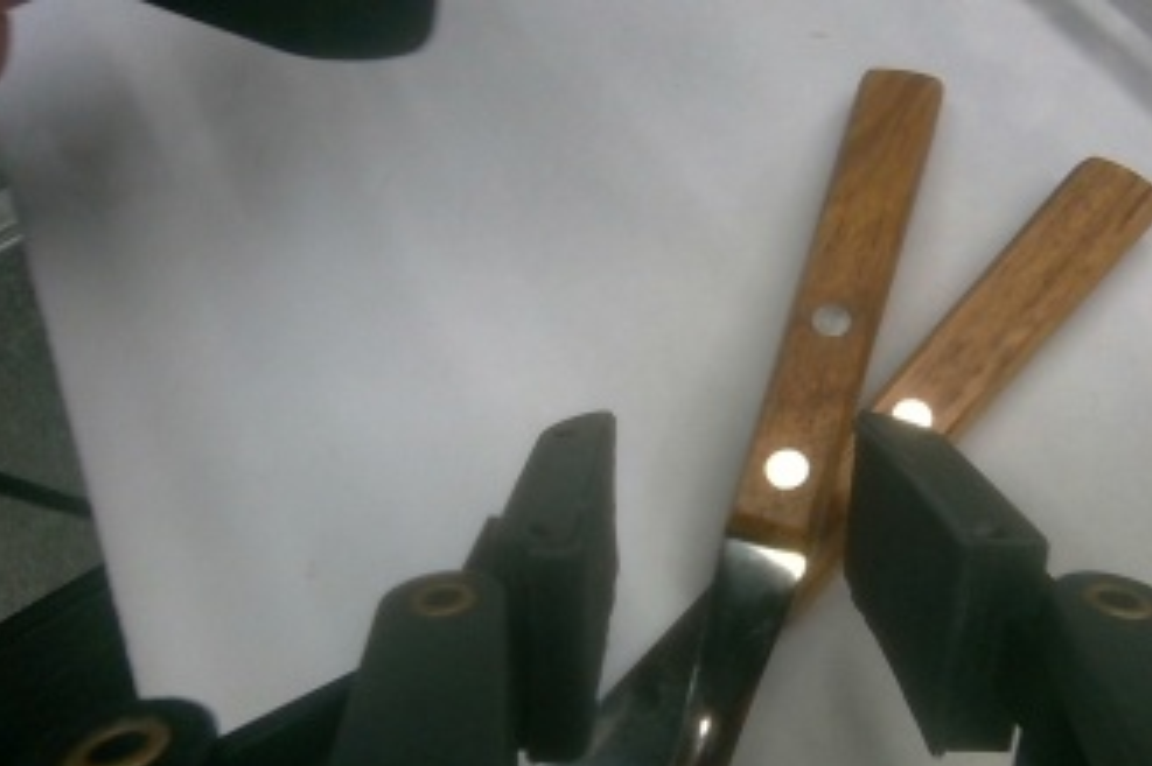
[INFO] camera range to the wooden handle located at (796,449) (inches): 4
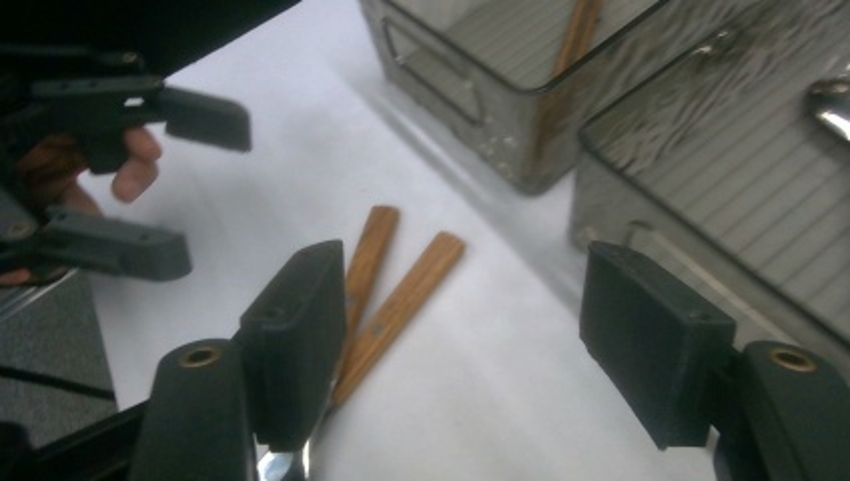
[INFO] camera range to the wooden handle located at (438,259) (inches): 9
